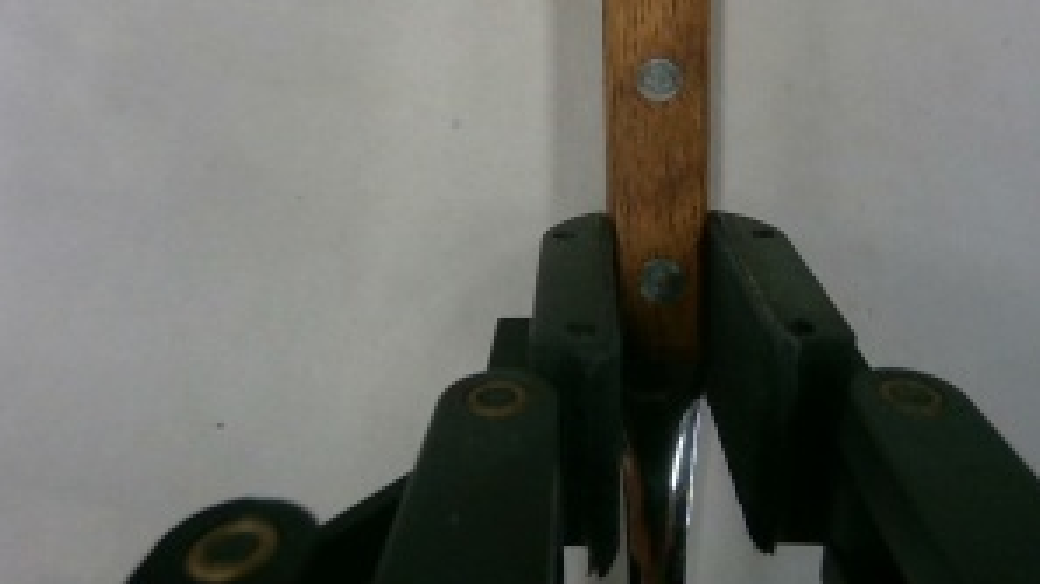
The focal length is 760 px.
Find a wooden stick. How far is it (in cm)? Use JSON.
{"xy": [660, 12], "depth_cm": 8.3}
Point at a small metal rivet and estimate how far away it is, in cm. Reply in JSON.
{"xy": [660, 75], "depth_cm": 8.4}
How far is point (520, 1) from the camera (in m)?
0.119
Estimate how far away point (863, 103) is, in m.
0.118
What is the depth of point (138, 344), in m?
0.115
